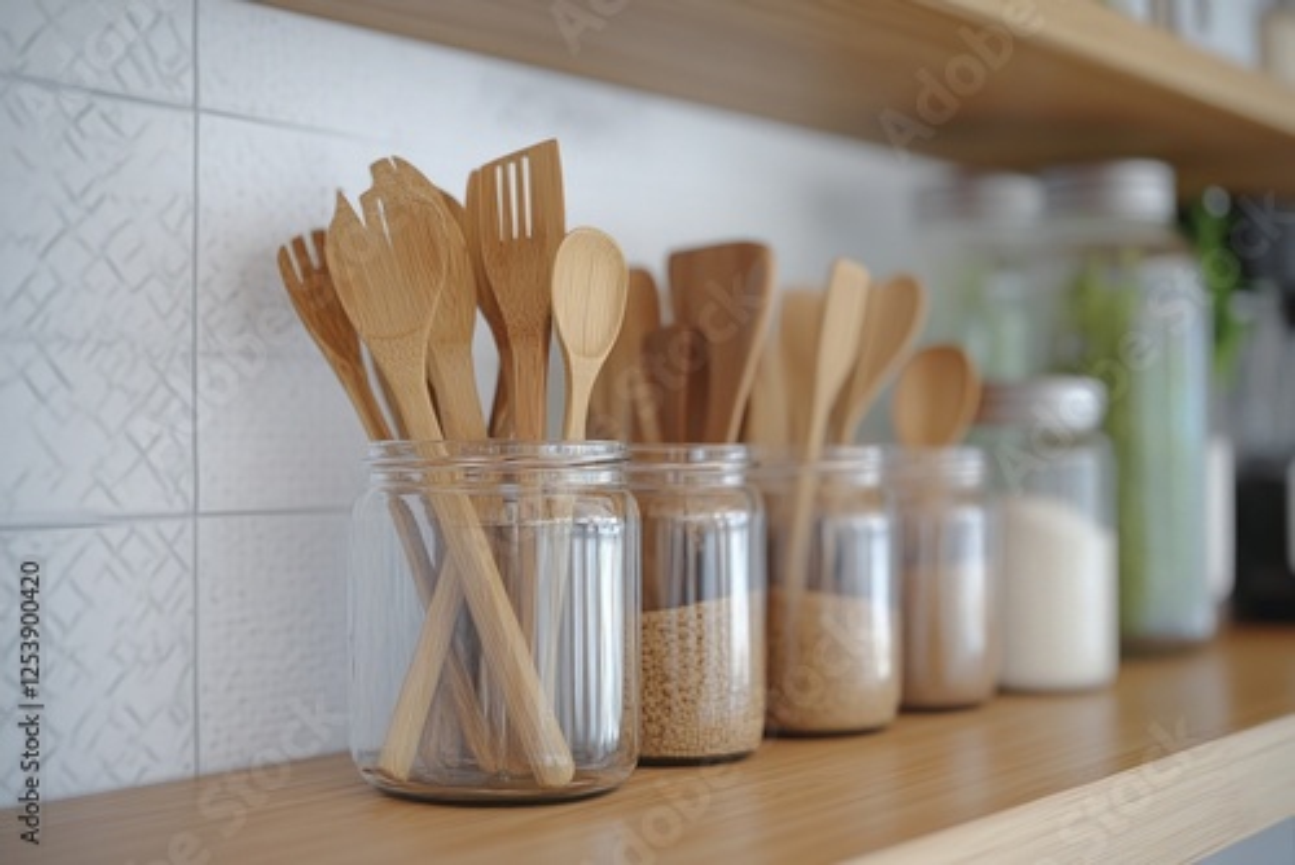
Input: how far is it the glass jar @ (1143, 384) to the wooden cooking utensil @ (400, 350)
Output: 0.61 meters
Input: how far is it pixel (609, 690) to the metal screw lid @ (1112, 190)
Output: 0.58 meters
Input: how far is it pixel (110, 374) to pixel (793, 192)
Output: 0.51 meters
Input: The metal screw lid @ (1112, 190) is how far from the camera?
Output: 1.50 meters
